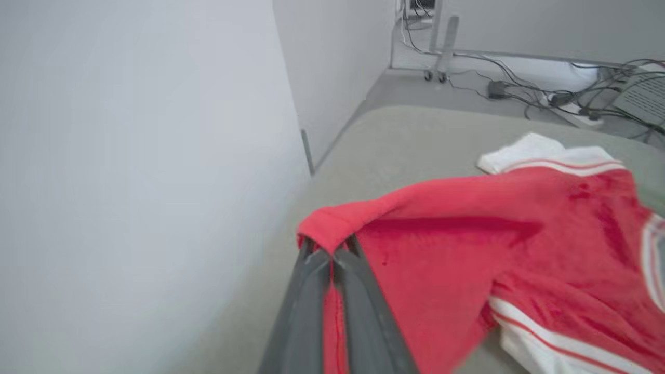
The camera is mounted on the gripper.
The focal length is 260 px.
Report the depth value at the red garment near (467, 250). A rough figure will do.

252 millimeters

Give the depth of point (88, 32) relative to the camera. A rough figure will do.

181 millimeters

am i right that point (399, 127) is further from camera than point (114, 200)

yes

which of point (146, 67) and point (554, 144) does the camera see from farther away

point (554, 144)

Checking: how far is point (596, 290) from my camera right now? A rough figure will do.

212 millimeters

I want to know how far point (140, 124) is from the camera. A rough figure will do.

231 millimeters

Please compute the straight-line distance between point (140, 124) and point (596, 290). A rough figure will do.

437 millimeters

